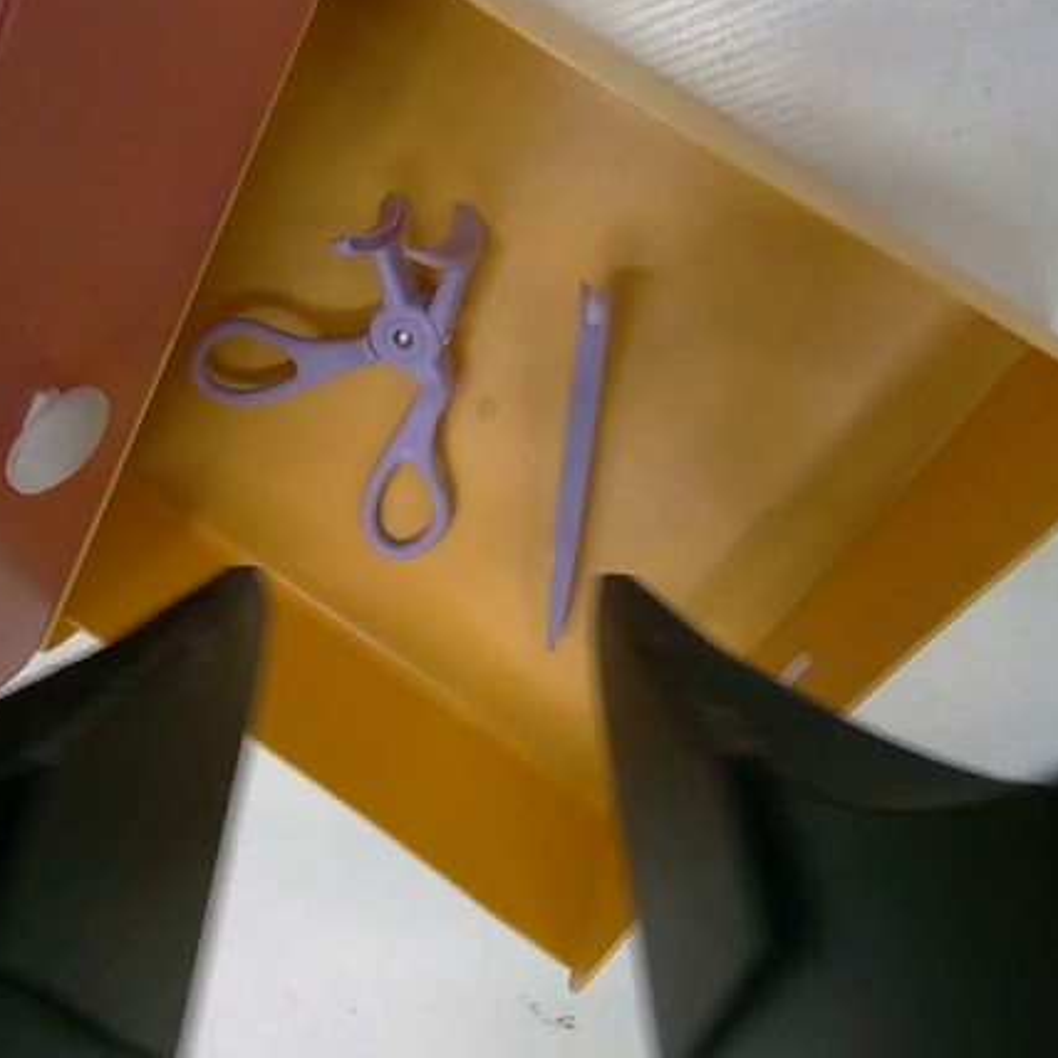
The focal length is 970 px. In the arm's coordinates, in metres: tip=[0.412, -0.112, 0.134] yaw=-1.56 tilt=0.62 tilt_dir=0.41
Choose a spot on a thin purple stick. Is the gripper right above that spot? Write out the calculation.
Thin purple stick: at (573, 464)
Going straight down, the gripper lands at: (561, 414)
Error right in the picture ~ 0.004 m
Error up in the picture ~ -0.013 m
Picture right, in the arm's axes = (cos(yaw), sin(yaw)) = (cos(-1.56), sin(-1.56)) = (0.011, -1.000)
Picture up, in the arm's axes = (-sin(yaw), cos(yaw)) = (1.000, 0.011)
Move = error right * picture right + error up * picture up = 0.004 * (0.011, -1.000) + (-0.013) * (1.000, 0.011) = (-0.013, -0.004) m
New position = tip + move = (0.412, -0.112) + (-0.013, -0.004) = (0.399, -0.116) m
Length of the move = sqrt((-0.013)**2 + (-0.004)**2) = 0.014 m
Lined up (within 0.02 m)? 0.014 < 0.02, so yes
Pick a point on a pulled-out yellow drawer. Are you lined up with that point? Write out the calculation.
Pulled-out yellow drawer: at (427, 722)
Going straight down, the gripper lands at: (561, 414)
Error right in the picture ~ -0.035 m
Error up in the picture ~ -0.094 m
Picture right, in the arm's axes = (cos(yaw), sin(yaw)) = (cos(-1.56), sin(-1.56)) = (0.011, -1.000)
Picture up, in the arm's axes = (-sin(yaw), cos(yaw)) = (1.000, 0.011)
Move = error right * picture right + error up * picture up = -0.035 * (0.011, -1.000) + (-0.094) * (1.000, 0.011) = (-0.094, 0.034) m
New position = tip + move = (0.412, -0.112) + (-0.094, 0.034) = (0.318, -0.078) m
Length of the move = sqrt((-0.094)**2 + 0.034**2) = 0.100 m
Lined up (within 0.02 m)? 0.100 >= 0.02, so no
